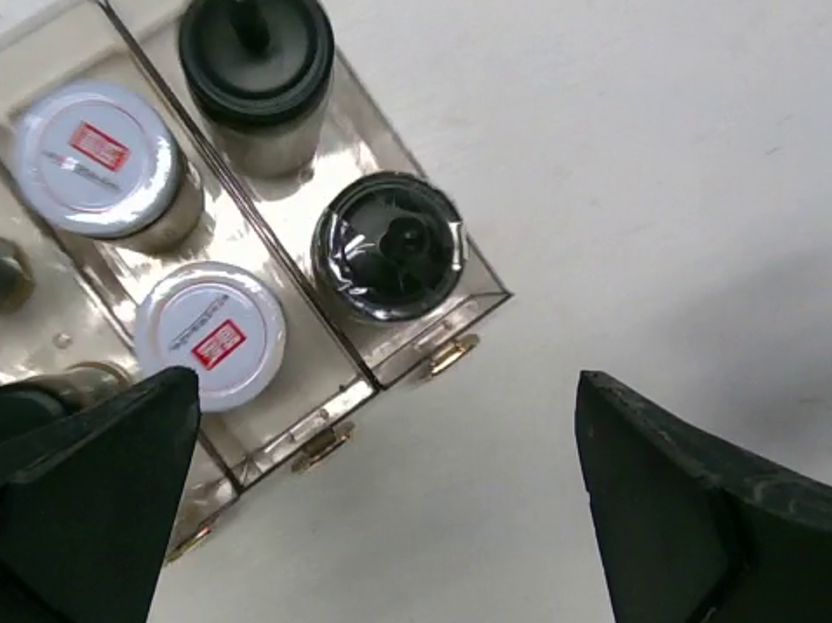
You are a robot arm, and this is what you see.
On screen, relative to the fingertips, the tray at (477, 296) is higher.
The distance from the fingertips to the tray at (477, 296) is 9.9 in.
